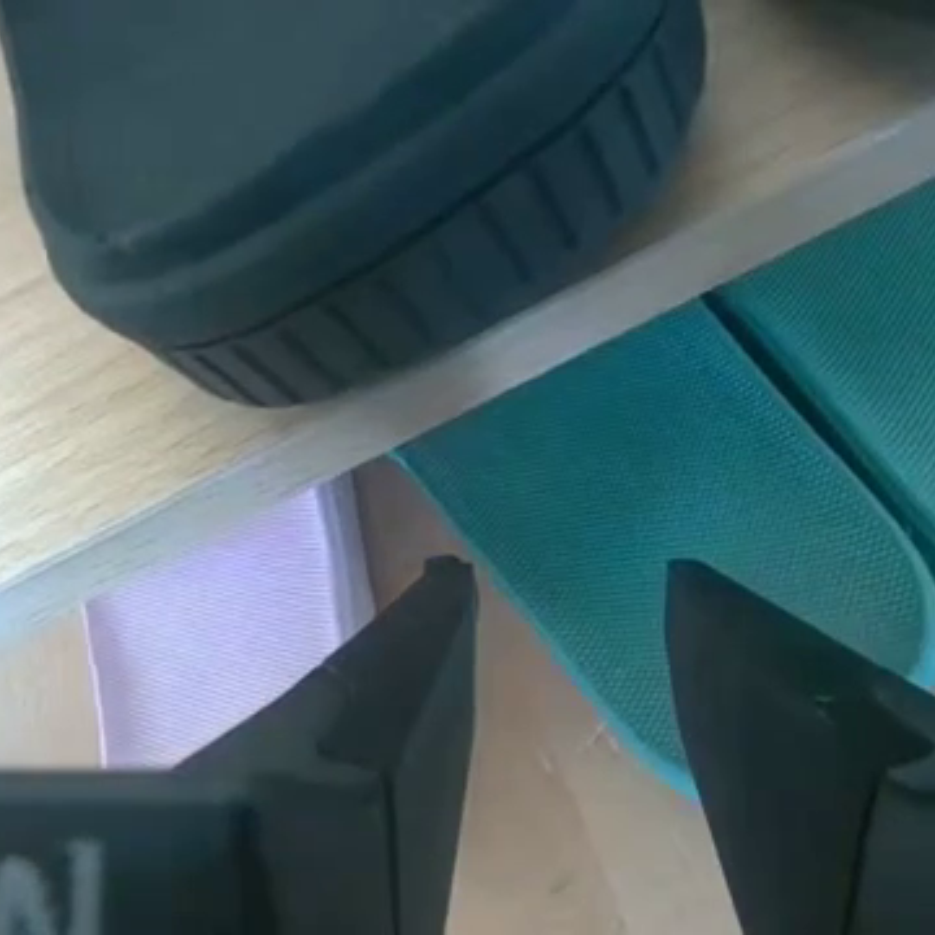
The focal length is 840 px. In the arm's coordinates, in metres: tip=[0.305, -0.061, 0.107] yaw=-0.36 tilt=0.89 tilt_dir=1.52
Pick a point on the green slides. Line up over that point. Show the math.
Green slides: at (894, 494)
Where the gripper would land: (707, 732)
Offset right in the picture ≈ 0.049 m
Offset up in the picture ≈ 0.052 m
Picture right, in the arm's axes = (cos(yaw), sin(yaw)) = (cos(-0.36), sin(-0.36)) = (0.936, -0.352)
Picture up, in the arm's axes = (-sin(yaw), cos(yaw)) = (0.352, 0.936)
Move = offset right · picture right + offset up · picture up = 0.049 · (0.936, -0.352) + 0.052 · (0.352, 0.936) = (0.064, 0.031) m
Goal = tip + move = (0.305, -0.061) + (0.064, 0.031) = (0.369, -0.030) m
Length of the move = √(0.064² + 0.031²) = 0.071 m
Lined up to begin with (within 0.02 m)? 0.071 ≥ 0.02, so no
